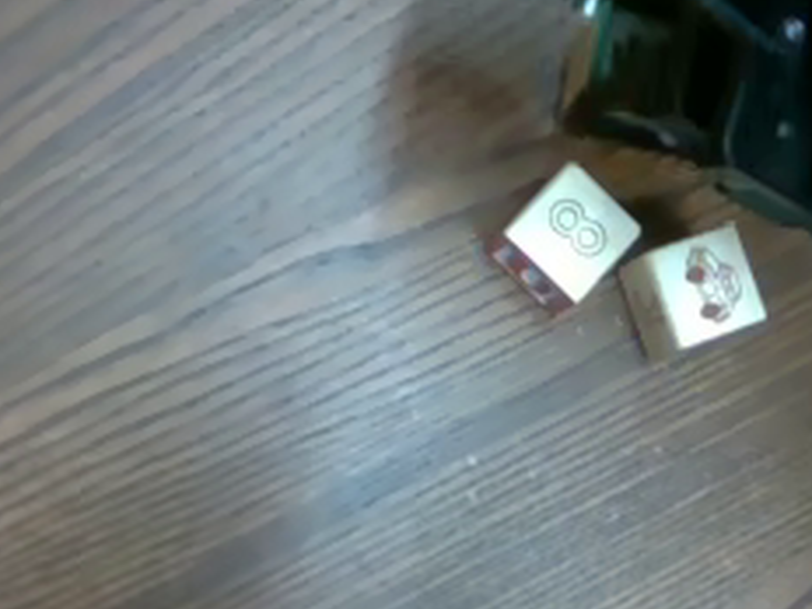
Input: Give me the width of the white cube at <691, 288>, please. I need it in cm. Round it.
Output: 4 cm
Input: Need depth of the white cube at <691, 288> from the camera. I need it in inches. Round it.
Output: 13 in
